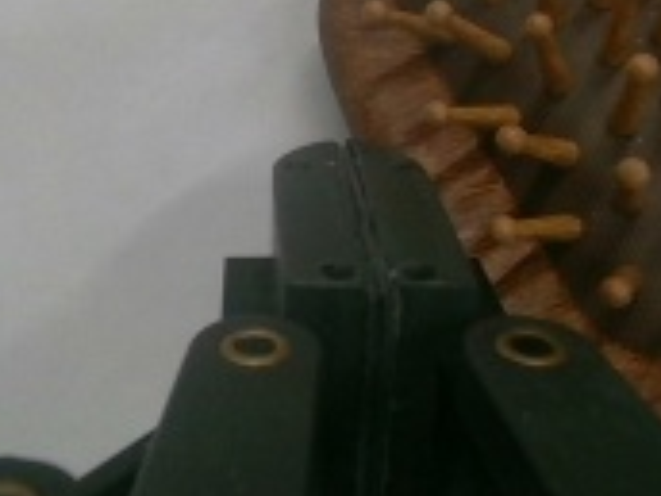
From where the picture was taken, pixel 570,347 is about 7cm away.
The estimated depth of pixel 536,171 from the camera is 10cm.
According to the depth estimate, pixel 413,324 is 7cm from the camera.
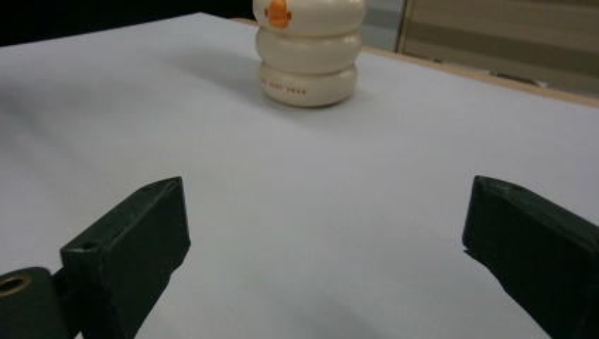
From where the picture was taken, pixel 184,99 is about 31cm away.
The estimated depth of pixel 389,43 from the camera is 142cm.
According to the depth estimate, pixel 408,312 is 14cm from the camera.
